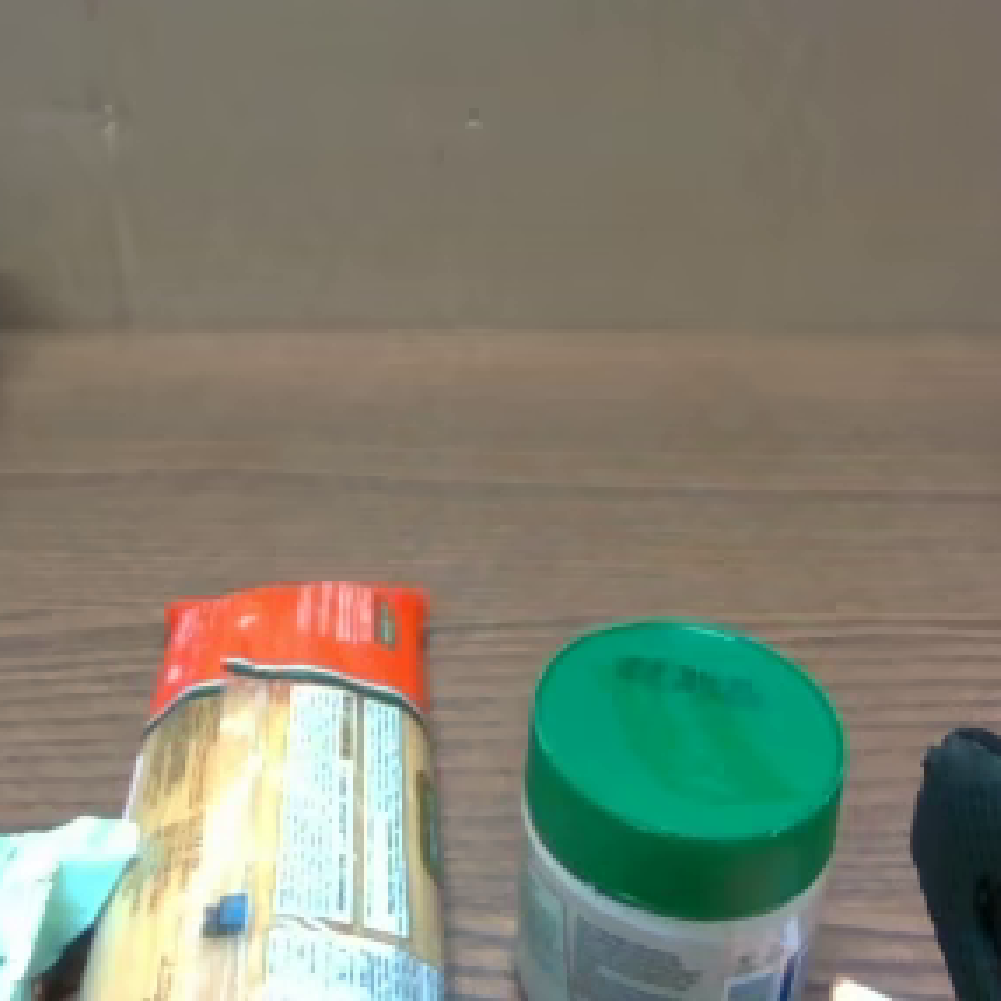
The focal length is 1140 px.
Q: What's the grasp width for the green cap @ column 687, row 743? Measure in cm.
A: Edge to edge, the green cap @ column 687, row 743 spans 6.1 centimetres.
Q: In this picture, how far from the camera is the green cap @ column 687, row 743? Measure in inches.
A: Looking through the camera, the green cap @ column 687, row 743 is about 9.2 inches away.
